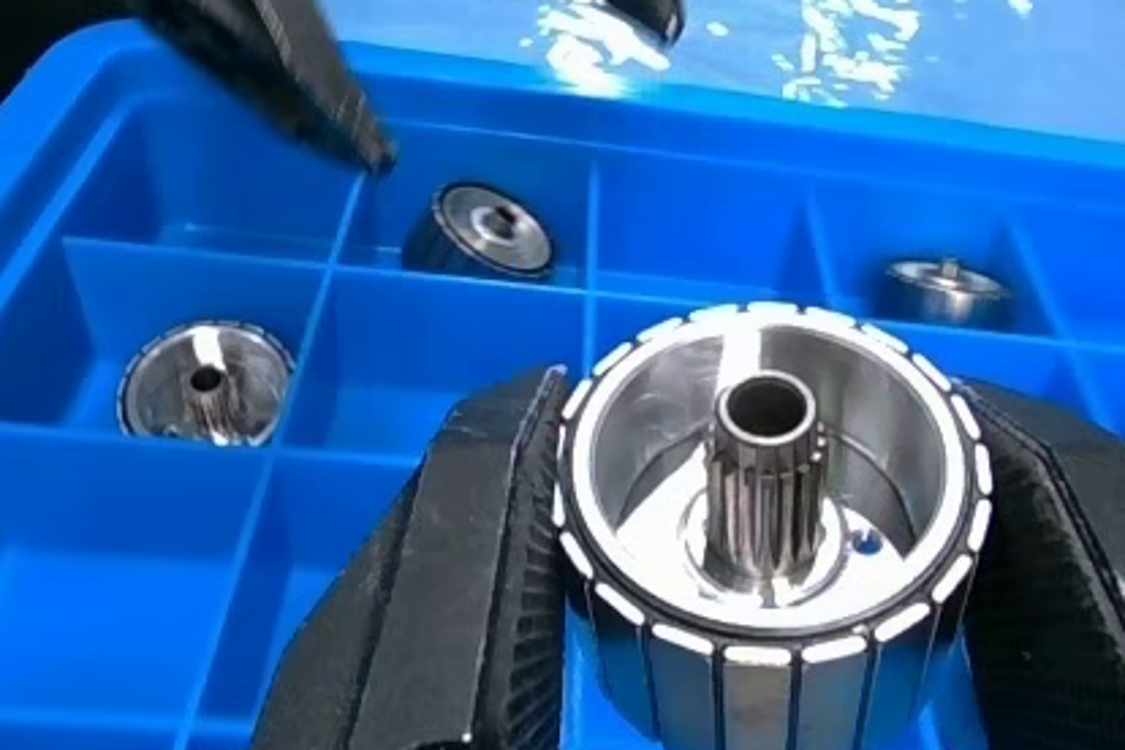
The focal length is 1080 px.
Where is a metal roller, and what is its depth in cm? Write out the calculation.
Pixel: (778, 479)
Opposite edges: (561, 539), (982, 539)
Size in the image = 982 − 561 = 421 px
Physical size ≈ 3.1 cm
Depth = focal length × physical size ÷ size in the image = 1080 × 3.1 ÷ 421 = 8.0 cm
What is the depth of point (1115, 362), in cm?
24.5
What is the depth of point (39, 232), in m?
0.214
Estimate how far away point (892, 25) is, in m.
0.455
